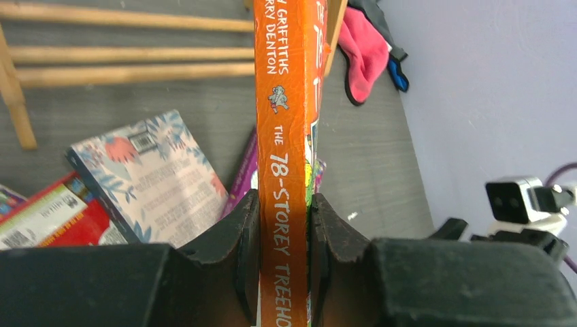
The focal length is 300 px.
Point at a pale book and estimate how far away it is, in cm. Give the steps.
Location: (157, 178)
Edge pixels: (107, 208), (201, 150)
Span in the image = √((201 - 107)² + (208 - 150)²) = 110 px
True span ≈ 12.7 cm
Depth = focal length · true span / span in the image = 300 · 12.7 / 110 = 34.6 cm
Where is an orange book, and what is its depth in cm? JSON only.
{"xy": [286, 101], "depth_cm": 11.8}
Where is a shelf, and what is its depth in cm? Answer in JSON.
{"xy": [135, 54], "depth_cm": 33.9}
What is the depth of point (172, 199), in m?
0.32
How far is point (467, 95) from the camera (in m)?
0.66
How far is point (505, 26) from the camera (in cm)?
59.9
